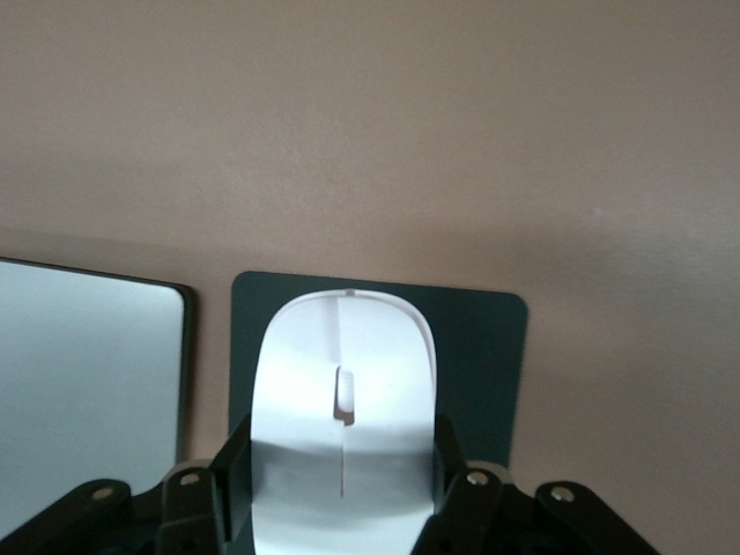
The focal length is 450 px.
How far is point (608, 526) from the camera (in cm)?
9.6
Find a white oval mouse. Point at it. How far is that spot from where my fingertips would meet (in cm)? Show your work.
Where the fingertips would meet: at (345, 451), depth ~ 16.4 cm
White oval mouse: at (345, 382), depth ~ 13.9 cm
Forward = object depth - fingertip depth = 13.9 - 16.4 = -2.5 cm
Right of the fingertips ~ 0.1 cm
Down from the fingertips ~ -3.1 cm
Straight-line distance = sqrt(forward**2 + right**2 + down**2) = sqrt((-2.5)**2 + 0.1**2 + (-3.1)**2) = 4.0 cm
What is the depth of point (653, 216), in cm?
22.6
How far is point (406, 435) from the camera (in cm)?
13.9
